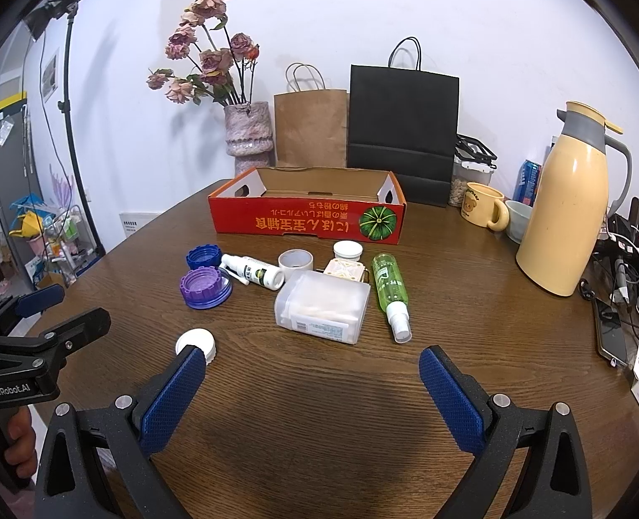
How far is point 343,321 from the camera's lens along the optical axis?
0.221m

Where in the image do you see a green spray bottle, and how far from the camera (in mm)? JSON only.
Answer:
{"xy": [390, 286], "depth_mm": 268}

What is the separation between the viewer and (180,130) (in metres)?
0.736

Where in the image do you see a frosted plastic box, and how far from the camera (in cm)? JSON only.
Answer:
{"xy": [323, 307], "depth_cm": 23.0}

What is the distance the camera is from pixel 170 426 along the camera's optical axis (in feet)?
0.207

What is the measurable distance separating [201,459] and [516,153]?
34.52 inches

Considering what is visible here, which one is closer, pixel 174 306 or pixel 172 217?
pixel 174 306

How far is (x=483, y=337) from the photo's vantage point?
0.235 meters

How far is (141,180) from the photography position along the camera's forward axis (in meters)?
0.893

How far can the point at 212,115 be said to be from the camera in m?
0.689

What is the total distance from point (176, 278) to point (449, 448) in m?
0.382

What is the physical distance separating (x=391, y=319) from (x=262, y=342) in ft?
0.425

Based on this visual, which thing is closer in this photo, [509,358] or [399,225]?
[509,358]

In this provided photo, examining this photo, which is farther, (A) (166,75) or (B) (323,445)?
(A) (166,75)

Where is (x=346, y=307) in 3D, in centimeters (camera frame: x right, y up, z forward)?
(2.4, -4.4, 22.9)

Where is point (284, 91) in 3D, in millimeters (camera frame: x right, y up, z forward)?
(-93, 475, 607)

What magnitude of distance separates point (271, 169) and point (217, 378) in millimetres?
502

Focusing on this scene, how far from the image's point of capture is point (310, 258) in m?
0.328

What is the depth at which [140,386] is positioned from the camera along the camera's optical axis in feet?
0.596
